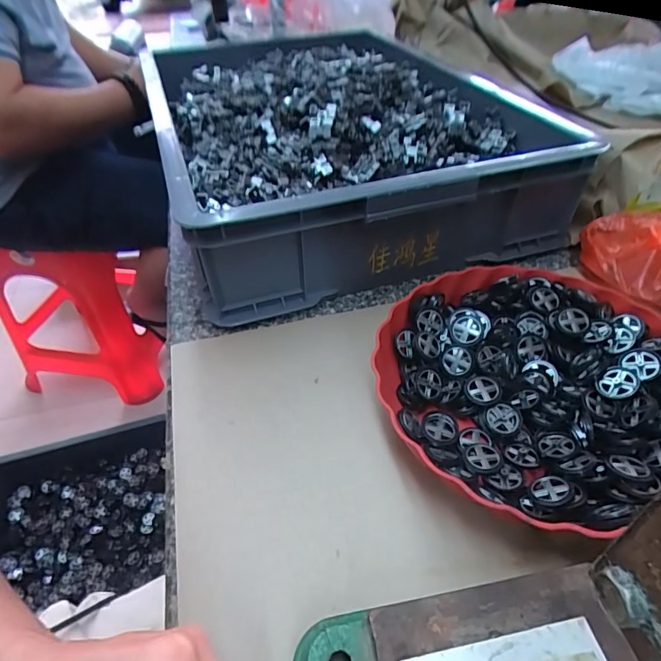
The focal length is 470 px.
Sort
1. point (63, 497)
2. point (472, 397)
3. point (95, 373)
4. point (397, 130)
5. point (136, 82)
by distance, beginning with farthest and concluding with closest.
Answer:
point (95, 373) > point (63, 497) > point (136, 82) > point (397, 130) > point (472, 397)

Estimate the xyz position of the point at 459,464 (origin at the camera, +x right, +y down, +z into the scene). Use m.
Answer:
(0.091, 0.095, 0.332)

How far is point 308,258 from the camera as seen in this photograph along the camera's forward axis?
0.44 metres

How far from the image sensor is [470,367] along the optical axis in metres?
0.39

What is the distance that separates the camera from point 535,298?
0.41 m

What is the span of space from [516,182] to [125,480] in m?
0.98

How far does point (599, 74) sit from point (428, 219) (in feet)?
1.86

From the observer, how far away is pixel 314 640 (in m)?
0.24

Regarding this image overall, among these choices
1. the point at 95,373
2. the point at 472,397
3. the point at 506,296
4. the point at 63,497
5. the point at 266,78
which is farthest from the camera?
the point at 95,373

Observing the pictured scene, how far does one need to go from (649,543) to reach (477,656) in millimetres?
172

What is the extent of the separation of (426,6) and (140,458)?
1.13 metres

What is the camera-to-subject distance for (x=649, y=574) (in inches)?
3.44

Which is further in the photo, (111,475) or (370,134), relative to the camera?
(111,475)

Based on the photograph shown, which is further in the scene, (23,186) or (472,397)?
(23,186)

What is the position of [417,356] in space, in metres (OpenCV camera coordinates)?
(0.073, 0.022, 0.392)

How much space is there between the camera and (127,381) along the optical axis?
1245mm

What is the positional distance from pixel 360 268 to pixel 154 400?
962 millimetres

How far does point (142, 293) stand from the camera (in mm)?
1184

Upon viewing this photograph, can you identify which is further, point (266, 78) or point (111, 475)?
point (111, 475)

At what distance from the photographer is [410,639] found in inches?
9.12

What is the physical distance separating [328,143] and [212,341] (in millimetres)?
292

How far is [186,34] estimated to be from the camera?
1.53 m

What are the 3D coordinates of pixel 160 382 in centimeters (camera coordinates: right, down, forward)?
(-45.8, 14.1, 126.6)
